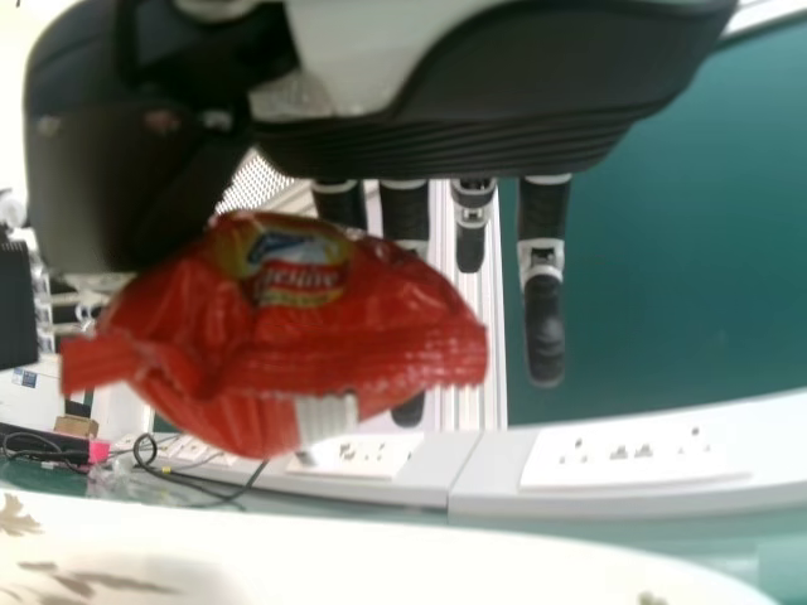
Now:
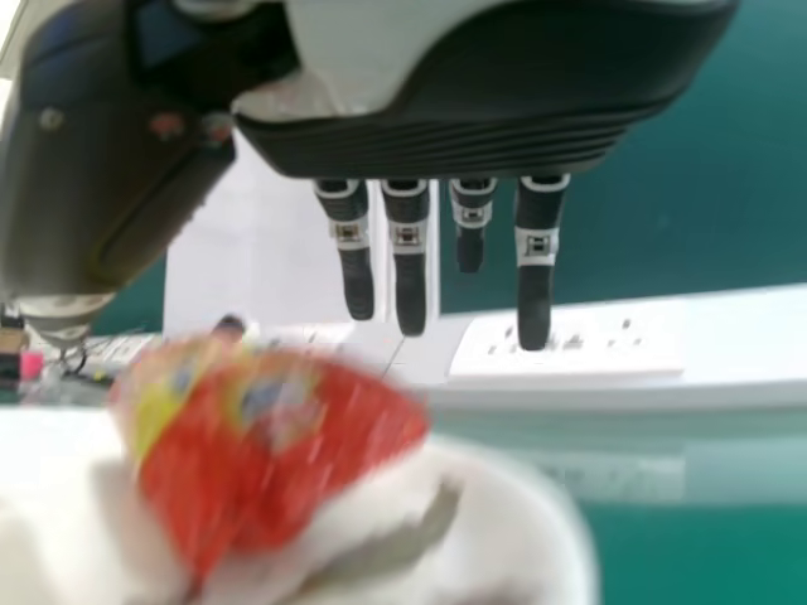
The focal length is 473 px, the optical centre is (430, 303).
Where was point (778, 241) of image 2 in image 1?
out of view
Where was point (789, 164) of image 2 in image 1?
out of view
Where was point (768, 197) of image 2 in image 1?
out of view
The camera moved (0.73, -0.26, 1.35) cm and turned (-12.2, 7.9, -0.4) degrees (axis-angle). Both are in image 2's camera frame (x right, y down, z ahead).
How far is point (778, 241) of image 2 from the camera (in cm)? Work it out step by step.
Match in image 1: out of view, so can't triangulate
Estimated depth ~ 36.2 cm
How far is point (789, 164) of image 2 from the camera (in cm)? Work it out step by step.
Match in image 1: out of view, so can't triangulate
Estimated depth ~ 35.6 cm
